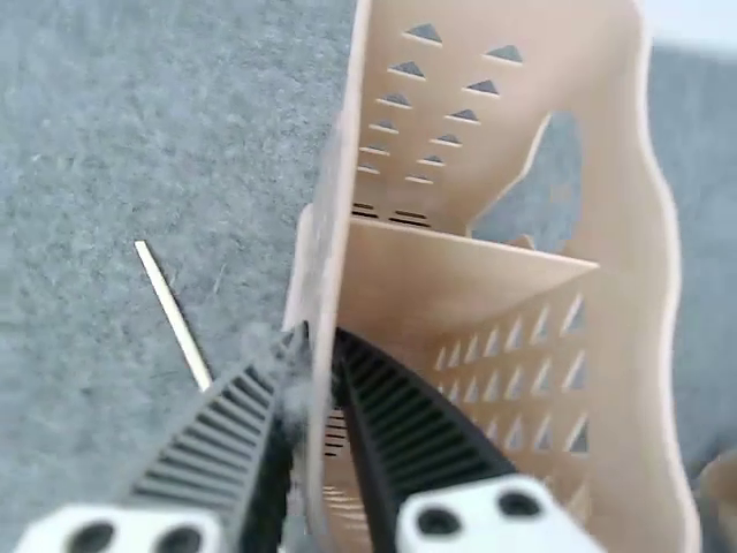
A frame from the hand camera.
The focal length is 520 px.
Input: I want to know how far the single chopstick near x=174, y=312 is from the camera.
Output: About 0.232 m.
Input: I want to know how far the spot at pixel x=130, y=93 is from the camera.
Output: About 0.242 m.
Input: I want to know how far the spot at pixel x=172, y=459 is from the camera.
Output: About 0.089 m.
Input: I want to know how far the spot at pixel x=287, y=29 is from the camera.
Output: About 0.272 m.
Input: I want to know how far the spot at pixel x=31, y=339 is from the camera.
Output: About 0.212 m.
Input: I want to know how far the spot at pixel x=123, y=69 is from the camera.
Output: About 0.244 m.
